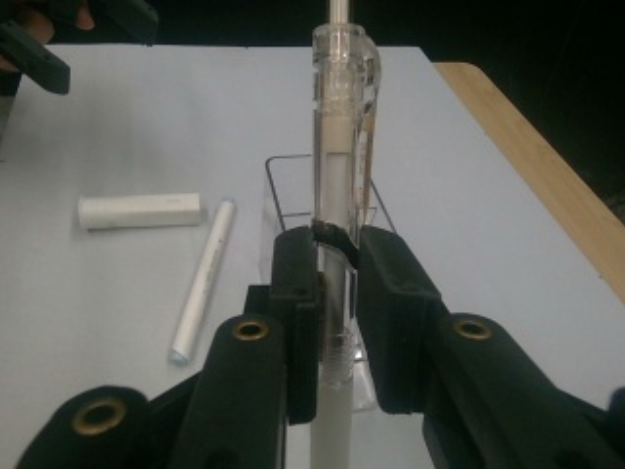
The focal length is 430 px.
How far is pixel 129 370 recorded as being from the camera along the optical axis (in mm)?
261

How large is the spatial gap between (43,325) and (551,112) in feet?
5.091

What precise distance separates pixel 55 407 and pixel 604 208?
1.758 ft

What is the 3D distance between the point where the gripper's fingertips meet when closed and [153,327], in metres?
0.210

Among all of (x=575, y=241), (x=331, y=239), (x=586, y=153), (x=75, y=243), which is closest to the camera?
(x=331, y=239)

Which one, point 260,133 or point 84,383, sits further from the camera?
point 260,133

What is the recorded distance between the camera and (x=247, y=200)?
0.372 m

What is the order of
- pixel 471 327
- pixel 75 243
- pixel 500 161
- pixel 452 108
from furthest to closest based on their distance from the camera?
1. pixel 452 108
2. pixel 500 161
3. pixel 75 243
4. pixel 471 327

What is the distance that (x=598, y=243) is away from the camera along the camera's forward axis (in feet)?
1.420

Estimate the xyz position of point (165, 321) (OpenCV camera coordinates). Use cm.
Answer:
(-10.2, 6.0, 28.6)

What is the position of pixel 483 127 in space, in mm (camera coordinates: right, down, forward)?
(211, -132, 538)

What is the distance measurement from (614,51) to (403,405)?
159.7 cm

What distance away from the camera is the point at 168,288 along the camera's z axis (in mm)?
303

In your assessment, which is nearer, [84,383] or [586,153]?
[84,383]

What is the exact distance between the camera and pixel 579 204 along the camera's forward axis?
470mm

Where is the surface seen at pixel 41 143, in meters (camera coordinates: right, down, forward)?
(-0.249, -0.084, 0.376)

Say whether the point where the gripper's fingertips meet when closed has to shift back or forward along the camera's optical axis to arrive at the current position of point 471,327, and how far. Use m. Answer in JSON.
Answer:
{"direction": "back", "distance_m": 0.041}

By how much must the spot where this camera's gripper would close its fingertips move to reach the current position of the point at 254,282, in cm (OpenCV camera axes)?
(-4.6, 3.0, 20.6)

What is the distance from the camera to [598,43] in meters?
1.275

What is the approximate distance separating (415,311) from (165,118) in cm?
41.3

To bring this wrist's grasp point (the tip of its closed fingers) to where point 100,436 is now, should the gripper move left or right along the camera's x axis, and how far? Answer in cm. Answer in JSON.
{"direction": "left", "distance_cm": 2.8}

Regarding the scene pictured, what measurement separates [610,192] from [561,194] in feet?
4.560

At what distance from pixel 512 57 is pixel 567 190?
98.3 cm

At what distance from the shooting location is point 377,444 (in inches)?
10.18

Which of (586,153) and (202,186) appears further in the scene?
(586,153)

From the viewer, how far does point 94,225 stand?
314 millimetres

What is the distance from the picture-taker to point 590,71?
1.328 m
